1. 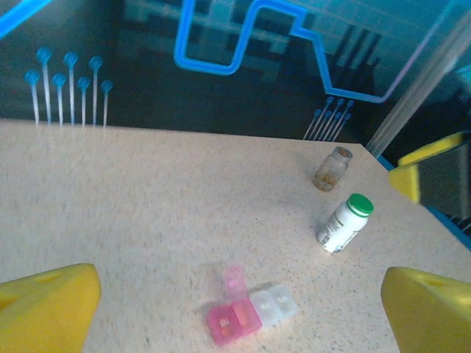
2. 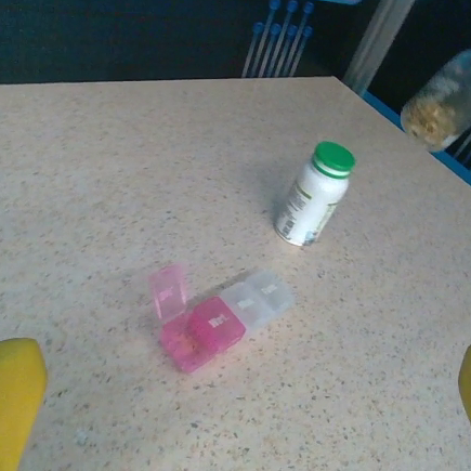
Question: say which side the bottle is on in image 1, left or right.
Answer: Right.

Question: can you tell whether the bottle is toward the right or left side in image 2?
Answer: Right.

